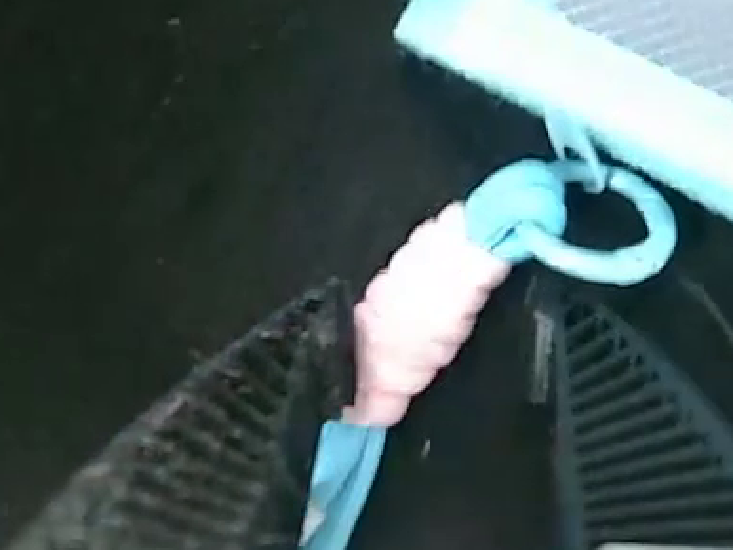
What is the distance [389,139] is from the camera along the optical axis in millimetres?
136

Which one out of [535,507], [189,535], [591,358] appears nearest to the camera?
[189,535]

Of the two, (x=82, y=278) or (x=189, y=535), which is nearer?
(x=189, y=535)

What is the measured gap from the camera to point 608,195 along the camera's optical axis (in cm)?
13.3

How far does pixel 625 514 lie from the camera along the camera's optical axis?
3.51 inches

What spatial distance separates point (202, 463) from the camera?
0.095 metres

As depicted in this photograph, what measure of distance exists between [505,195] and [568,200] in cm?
1.4

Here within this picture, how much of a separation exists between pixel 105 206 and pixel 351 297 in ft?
0.140

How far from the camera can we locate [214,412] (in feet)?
0.333

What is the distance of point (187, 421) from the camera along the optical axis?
0.099 metres

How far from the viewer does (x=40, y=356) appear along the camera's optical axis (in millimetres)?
151

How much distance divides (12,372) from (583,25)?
110mm

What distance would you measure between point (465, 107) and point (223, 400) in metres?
0.060

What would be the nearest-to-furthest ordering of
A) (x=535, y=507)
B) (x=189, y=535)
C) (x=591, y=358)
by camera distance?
1. (x=189, y=535)
2. (x=591, y=358)
3. (x=535, y=507)

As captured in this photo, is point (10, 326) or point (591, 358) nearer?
point (591, 358)

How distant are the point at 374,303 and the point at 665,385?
0.045 m

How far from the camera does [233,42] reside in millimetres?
135

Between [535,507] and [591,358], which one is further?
[535,507]

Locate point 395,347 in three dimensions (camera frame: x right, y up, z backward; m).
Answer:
(0.004, -0.011, -0.130)

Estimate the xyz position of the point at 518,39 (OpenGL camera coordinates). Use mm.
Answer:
(22, 35, -124)

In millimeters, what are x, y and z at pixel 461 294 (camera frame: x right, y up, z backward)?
(14, -3, -127)

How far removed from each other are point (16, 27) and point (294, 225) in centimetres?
5.4

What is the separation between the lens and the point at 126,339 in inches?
5.83
